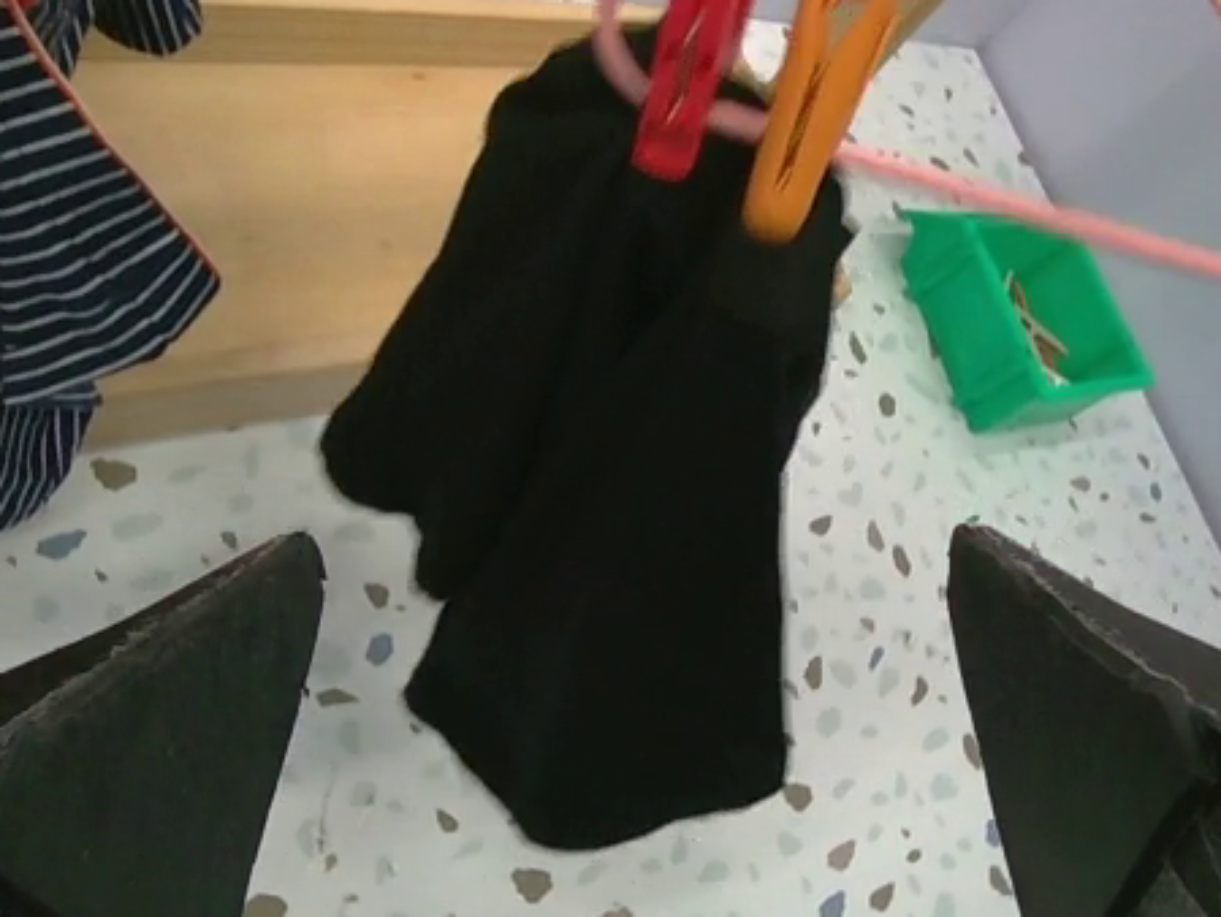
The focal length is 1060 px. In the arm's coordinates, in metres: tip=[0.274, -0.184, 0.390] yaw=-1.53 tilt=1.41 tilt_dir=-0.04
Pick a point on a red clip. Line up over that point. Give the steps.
Red clip: at (693, 23)
Spot straight below the gripper: (267, 854)
Gap right in the image ≈ 0.009 m
Gap up in the image ≈ 0.111 m
Image right, in the arm's axes = (cos(yaw), sin(yaw)) = (cos(-1.53), sin(-1.53)) = (0.041, -0.999)
Image up, in the arm's axes = (-sin(yaw), cos(yaw)) = (0.999, 0.041)
Move = gap right × image right + gap up × image up = 0.009 × (0.041, -0.999) + 0.111 × (0.999, 0.041) = (0.111, -0.004) m
New position = tip + move = (0.274, -0.184) + (0.111, -0.004) = (0.385, -0.188) m
Length of the move = √(0.111² + (-0.004)²) = 0.111 m
Lined up already (within 0.02 m)? 0.111 ≥ 0.02, so no
